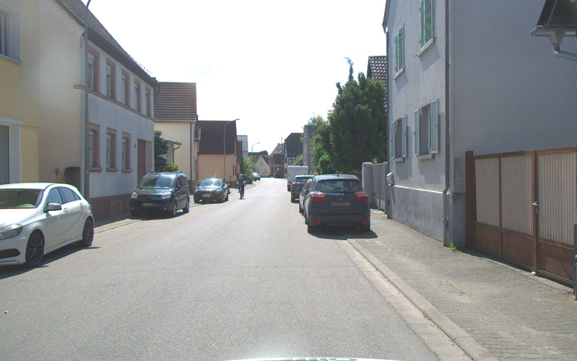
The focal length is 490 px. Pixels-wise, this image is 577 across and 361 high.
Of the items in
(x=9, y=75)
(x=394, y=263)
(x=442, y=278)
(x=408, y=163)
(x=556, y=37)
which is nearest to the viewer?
(x=556, y=37)

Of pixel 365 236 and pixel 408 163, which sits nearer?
pixel 365 236

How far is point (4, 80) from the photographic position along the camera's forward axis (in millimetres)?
12220

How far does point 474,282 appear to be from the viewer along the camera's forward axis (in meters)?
7.19

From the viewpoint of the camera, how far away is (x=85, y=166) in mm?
17517

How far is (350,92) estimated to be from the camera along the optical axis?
27081 millimetres

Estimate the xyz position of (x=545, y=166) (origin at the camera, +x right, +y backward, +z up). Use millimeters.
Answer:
(3799, -7307, 157)

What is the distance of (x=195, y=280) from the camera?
23.3 ft

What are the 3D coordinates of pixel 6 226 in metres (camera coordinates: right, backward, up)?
(-4.76, -8.04, -0.78)

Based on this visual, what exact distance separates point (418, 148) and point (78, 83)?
39.9ft

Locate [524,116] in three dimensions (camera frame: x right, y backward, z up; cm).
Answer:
(486, -1019, 121)

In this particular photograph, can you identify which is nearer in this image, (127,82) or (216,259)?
(216,259)

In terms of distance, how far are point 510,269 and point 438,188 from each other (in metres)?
3.82

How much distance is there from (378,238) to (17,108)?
9983 millimetres

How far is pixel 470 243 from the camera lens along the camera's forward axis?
32.9ft

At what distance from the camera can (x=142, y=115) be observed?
977 inches

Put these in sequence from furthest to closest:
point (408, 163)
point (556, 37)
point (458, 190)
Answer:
point (408, 163) > point (458, 190) > point (556, 37)

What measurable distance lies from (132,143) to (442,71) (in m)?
16.5

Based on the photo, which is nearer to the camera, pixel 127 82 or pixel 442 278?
pixel 442 278

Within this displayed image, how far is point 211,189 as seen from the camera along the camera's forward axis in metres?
30.8

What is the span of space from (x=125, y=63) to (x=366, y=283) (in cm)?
1813

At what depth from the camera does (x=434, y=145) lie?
1150cm

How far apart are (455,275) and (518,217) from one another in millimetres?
1582
